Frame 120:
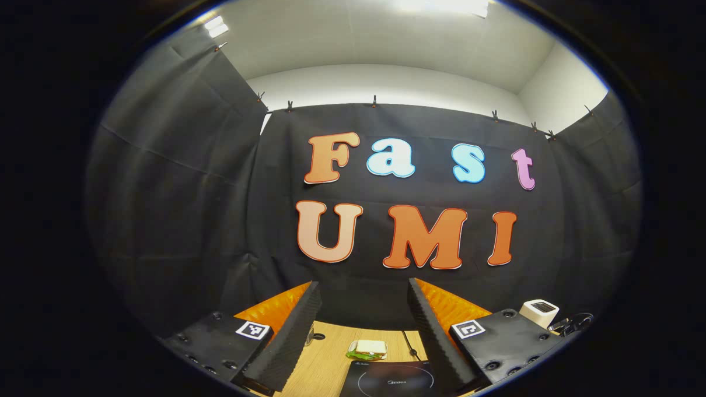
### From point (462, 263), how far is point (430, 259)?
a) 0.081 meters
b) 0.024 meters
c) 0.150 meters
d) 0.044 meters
c) 0.150 meters

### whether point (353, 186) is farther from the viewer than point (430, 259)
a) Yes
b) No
a) Yes

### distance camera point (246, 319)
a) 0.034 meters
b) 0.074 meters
b) 0.074 meters

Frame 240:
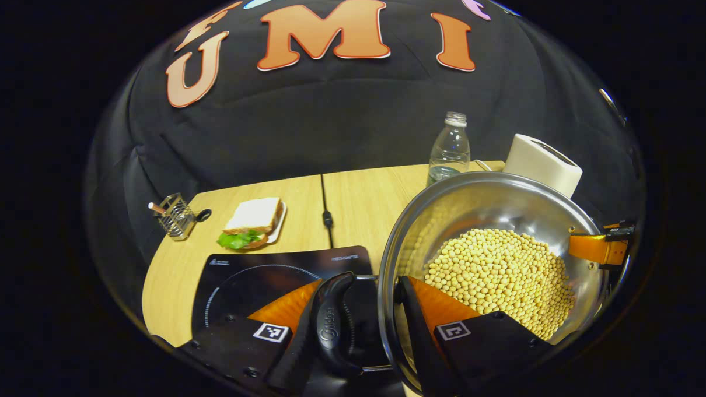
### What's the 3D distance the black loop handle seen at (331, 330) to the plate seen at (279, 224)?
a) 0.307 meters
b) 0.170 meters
a) 0.307 meters

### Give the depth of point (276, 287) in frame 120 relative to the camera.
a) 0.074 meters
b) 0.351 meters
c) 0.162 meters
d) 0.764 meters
d) 0.764 meters

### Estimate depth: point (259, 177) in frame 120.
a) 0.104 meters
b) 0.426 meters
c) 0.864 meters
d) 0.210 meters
c) 0.864 meters

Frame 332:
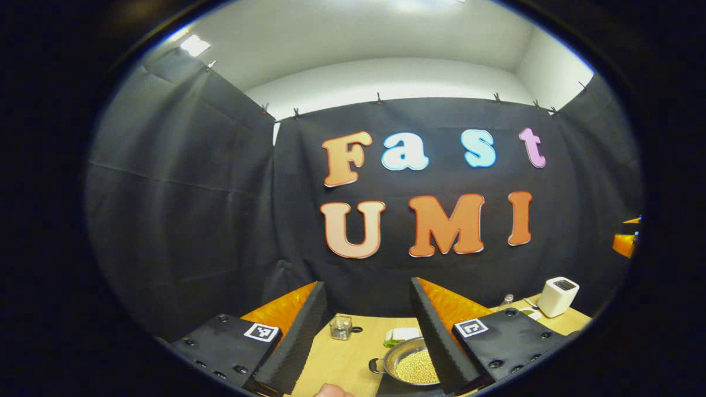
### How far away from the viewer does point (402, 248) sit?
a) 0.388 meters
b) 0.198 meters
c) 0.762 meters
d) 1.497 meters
c) 0.762 meters

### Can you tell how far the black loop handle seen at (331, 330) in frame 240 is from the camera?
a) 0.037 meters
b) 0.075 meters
b) 0.075 meters

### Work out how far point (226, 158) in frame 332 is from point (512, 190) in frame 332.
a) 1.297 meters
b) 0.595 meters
a) 1.297 meters

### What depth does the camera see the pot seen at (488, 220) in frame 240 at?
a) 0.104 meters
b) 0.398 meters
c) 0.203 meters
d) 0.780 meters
c) 0.203 meters

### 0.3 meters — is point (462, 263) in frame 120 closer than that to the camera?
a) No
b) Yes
a) No

